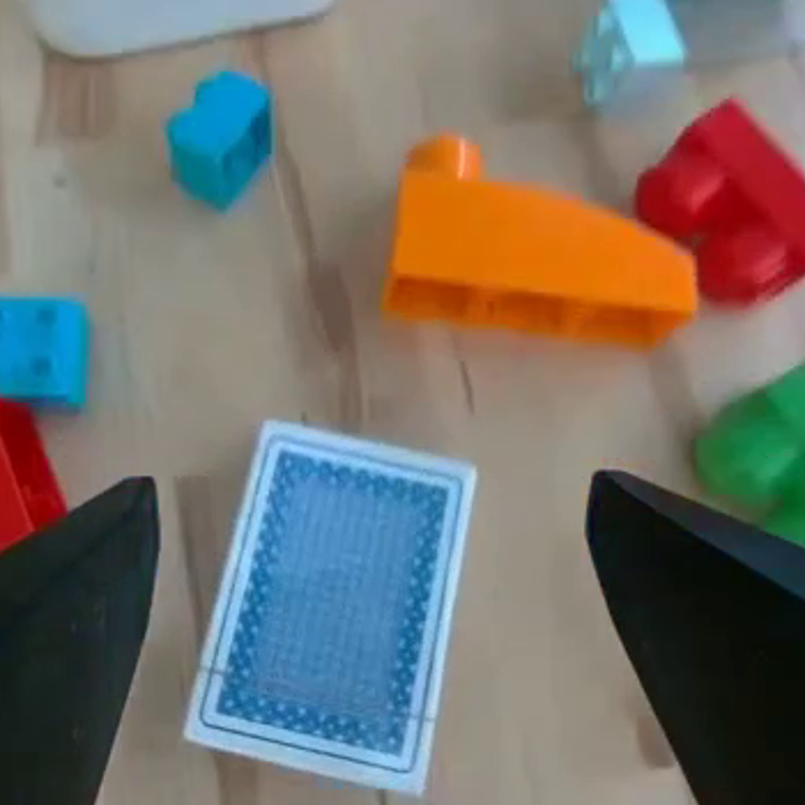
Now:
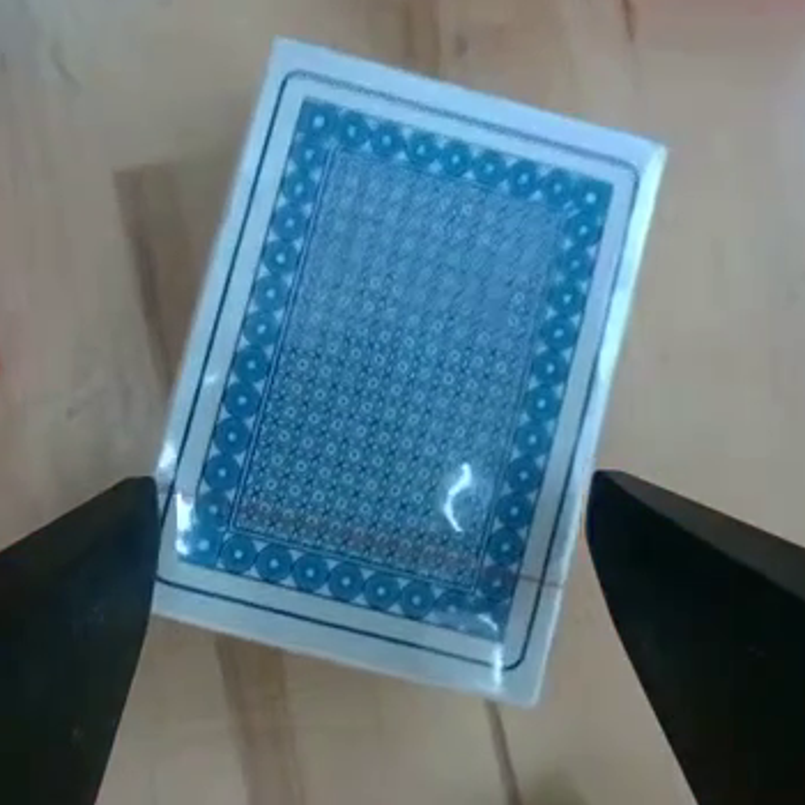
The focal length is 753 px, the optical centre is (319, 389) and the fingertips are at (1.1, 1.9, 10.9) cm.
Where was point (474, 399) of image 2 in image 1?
[377, 613]
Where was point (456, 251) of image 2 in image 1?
[364, 530]
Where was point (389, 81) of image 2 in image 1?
[327, 440]
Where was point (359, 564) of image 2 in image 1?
[318, 711]
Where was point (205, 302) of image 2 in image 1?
[230, 562]
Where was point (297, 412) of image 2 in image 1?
[281, 624]
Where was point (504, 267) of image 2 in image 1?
[390, 537]
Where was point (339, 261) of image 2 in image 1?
[301, 538]
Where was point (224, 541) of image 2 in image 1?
[241, 700]
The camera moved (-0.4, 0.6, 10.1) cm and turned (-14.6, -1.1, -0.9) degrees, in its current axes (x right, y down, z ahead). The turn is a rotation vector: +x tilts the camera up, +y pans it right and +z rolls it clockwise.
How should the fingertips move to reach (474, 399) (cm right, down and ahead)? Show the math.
Match in image 1: (377, 613)
Lens distortion: small
With the camera's turn undone = (377, 613) rotated by (14.6, 1.1, 0.9) degrees = (387, 416)
Disparity in x = 387 − 474 = -87 px
Pixels from centre = 387 − 319 = 68 px
Depth = (focal length × move right − pixels from centre × move ahead) ÷ disparity = (753 × (-0.4) − 68 × 10.1) ÷ (-87) = (-301.2 − 686.8) ÷ (-87) = -988 ÷ (-87) = 11.4 cm
Right of the camera = (x − centre x) × depth ÷ focal length = (474 − 319) × 11.4 ÷ 753 = 2.3 cm
Down from the camera = (y − centre y) × depth ÷ focal length = (399 − 389) × 11.4 ÷ 753 = 0.2 cm
Offset = (right, down, depth) − fingertips = (2.3, 0.2, 11.4) − (1.1, 1.9, 10.9) = (1.2, -1.7, 0.5) cm
Between the fingers? maybe
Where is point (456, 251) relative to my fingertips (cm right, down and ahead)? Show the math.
Match in image 1: (364, 530)
Lens distortion: small
With the camera's turn undone = (364, 530) rotated by (14.6, 1.1, 0.9) degrees = (377, 337)
Disparity in y = 337 − 251 = 86 px
Pixels from centre = 337 − 389 = -52 px
Depth = (focal length × move down − pixels from centre × move ahead) ÷ disparity = (753 × 0.6 − (-52) × 10.1) ÷ 86 = (451.8 − (-525.2)) ÷ 86 = 977 ÷ 86 = 11.4 cm
Right of the camera = (x − centre x) × depth ÷ focal length = (456 − 319) × 11.4 ÷ 753 = 2.1 cm
Down from the camera = (y − centre y) × depth ÷ focal length = (251 − 389) × 11.4 ÷ 753 = -2.1 cm
Offset = (right, down, depth) − fingertips = (2.1, -2.1, 11.4) − (1.1, 1.9, 10.9) = (1.0, -4.0, 0.5) cm
Between the fingers? no
